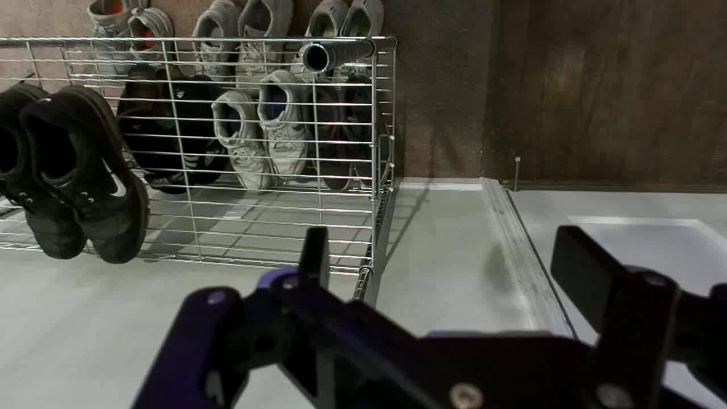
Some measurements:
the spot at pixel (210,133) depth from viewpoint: 584 millimetres
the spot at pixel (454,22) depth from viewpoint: 671 millimetres
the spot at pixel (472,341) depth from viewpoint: 94 millimetres
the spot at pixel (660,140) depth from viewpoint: 702 millimetres
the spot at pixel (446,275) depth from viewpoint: 539 millimetres
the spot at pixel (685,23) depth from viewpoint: 636 millimetres
